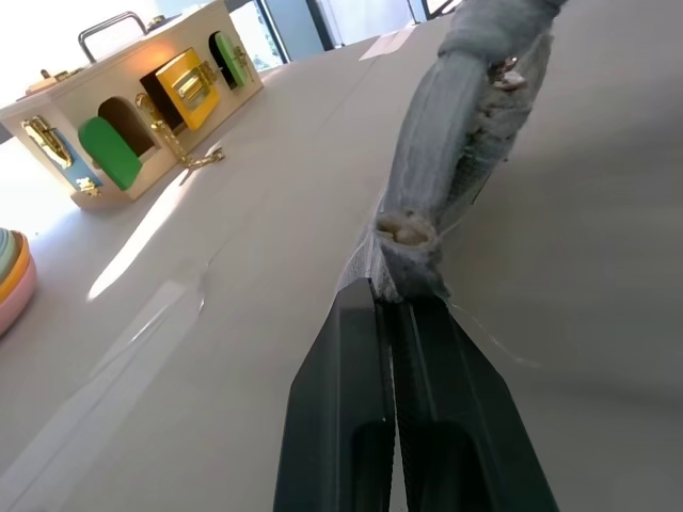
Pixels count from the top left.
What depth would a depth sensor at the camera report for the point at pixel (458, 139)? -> 7.3 cm
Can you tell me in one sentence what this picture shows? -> A black two-fingered gripper reaches toward a bunched-up piece of grey material on a pale surface, with a wooden toy box with colourful little doors in the background.
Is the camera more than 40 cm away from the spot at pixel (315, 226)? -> No
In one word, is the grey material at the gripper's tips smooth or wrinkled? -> Wrinkled
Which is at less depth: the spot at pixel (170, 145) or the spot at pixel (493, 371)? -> The spot at pixel (493, 371)
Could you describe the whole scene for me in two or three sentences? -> A black gripper points in from the bottom of the view, with a long, crumpled grey item at its tips on a light grey surface. At the upper left is a pale wooden box with green, yellow and blue doors and brass-coloured latches, and part of some pastel, rounded items shows at the left edge. Bright light comes in from windows at the back and leaves glowing streaks on the surface.
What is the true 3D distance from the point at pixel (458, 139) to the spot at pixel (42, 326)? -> 36.8 cm
